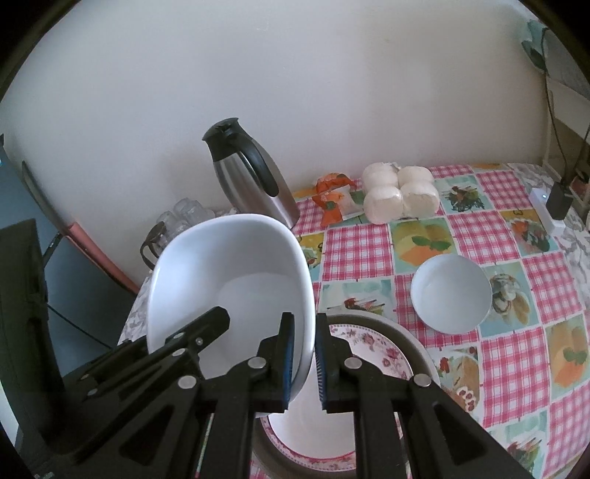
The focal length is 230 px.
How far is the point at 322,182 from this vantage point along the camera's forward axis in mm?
498

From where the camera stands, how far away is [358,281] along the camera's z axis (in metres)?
0.361

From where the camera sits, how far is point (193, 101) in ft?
1.459

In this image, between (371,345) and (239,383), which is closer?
(239,383)

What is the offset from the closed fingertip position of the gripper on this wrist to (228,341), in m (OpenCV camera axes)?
(-0.055, 0.027, 0.031)

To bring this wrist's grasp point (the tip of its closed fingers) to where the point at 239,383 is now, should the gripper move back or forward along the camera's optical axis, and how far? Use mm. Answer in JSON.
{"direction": "back", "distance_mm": 63}

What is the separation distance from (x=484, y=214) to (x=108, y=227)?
1.564 metres

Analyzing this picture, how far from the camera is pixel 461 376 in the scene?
0.207m

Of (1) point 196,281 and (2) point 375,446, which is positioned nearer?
(2) point 375,446

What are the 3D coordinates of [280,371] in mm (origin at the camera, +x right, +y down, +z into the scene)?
(-7, 40, 75)

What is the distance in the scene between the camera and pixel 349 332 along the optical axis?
0.872ft

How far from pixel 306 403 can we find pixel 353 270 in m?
0.227

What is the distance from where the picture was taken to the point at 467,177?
394 millimetres

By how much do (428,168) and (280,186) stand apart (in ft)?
1.208

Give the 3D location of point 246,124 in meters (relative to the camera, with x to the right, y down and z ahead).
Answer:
(-0.136, -0.346, 0.495)

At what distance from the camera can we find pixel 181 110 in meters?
0.465

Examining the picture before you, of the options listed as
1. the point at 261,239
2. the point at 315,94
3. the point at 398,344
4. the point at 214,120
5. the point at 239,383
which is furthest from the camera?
the point at 214,120

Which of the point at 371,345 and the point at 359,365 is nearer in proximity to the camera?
the point at 359,365

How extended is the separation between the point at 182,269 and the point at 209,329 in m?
0.046

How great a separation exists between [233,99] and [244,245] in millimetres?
505

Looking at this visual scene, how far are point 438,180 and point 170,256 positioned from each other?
535 millimetres

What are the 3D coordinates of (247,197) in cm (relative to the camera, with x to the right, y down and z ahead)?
(-10.4, -12.6, 44.0)

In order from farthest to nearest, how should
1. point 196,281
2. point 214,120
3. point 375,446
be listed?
point 214,120 → point 196,281 → point 375,446

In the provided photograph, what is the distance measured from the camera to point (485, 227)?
0.309 metres

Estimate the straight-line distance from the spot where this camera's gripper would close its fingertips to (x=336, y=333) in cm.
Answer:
16.1

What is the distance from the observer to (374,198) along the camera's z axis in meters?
0.372

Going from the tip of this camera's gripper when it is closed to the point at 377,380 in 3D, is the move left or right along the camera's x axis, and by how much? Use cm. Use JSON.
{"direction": "right", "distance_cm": 2.6}
